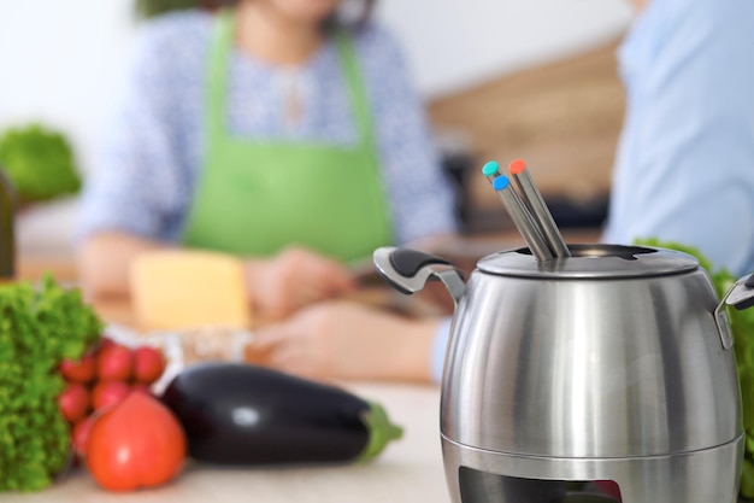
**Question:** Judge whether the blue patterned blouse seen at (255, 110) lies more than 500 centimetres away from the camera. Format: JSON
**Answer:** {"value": false}

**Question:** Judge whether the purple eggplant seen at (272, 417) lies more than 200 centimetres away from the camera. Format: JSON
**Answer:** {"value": false}

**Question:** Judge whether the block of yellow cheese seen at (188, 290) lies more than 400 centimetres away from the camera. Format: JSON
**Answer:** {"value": false}

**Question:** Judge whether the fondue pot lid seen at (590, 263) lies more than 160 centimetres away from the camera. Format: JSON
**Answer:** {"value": false}

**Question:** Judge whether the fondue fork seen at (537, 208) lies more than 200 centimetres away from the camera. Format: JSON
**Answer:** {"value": false}

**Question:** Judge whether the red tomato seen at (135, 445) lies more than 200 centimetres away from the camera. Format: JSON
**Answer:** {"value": false}

